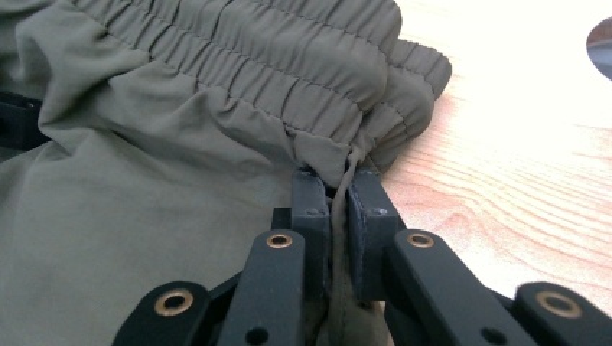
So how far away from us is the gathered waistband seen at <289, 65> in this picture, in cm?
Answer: 9.7 cm or so.
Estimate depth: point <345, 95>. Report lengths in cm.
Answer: 9.4 cm from the camera.
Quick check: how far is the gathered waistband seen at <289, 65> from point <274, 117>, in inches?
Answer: 0.7 in or so.
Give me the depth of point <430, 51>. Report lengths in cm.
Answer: Close to 9.8 cm.
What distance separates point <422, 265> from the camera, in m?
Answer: Approximately 0.062 m.
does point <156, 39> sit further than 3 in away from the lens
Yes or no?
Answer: yes
